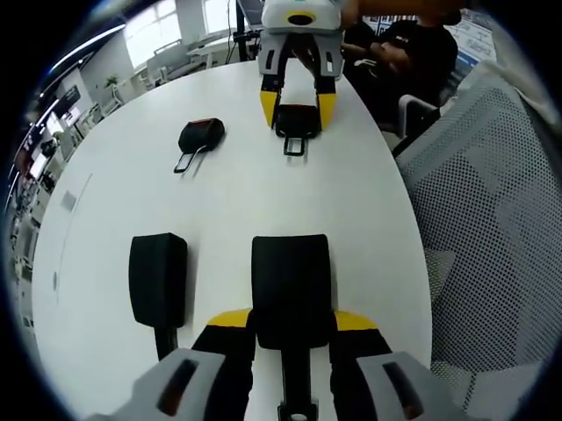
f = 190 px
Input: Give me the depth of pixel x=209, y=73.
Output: 37.9 centimetres
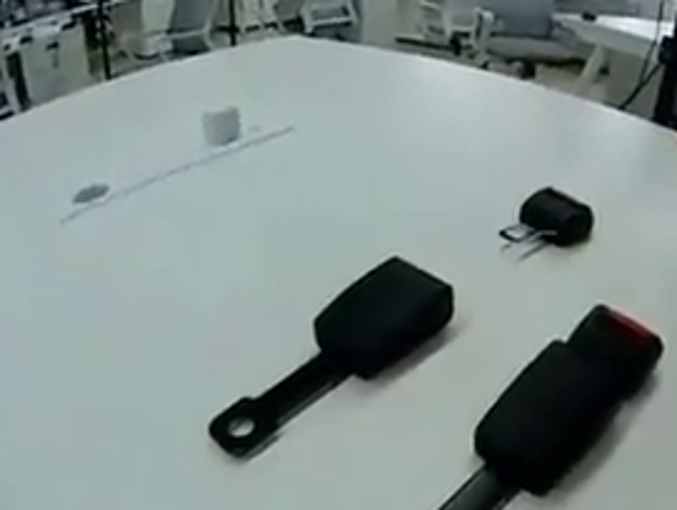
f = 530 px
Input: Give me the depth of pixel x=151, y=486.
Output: 22.7 centimetres
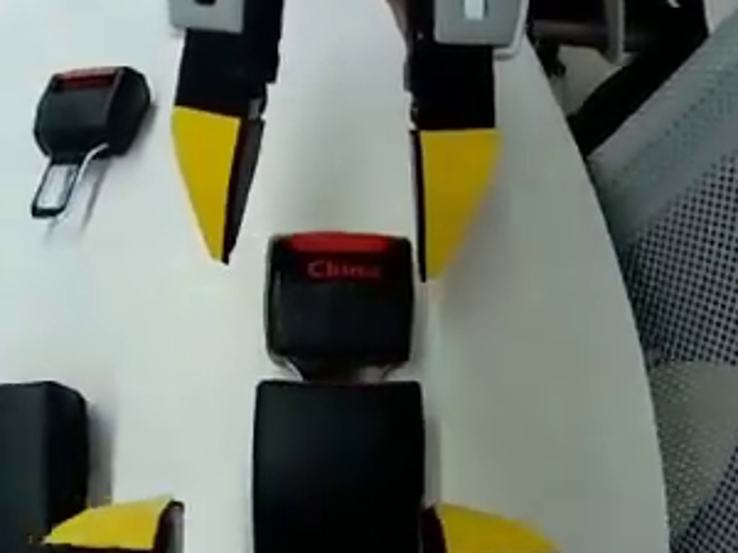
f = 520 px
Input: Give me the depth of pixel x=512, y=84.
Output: 26.6 centimetres
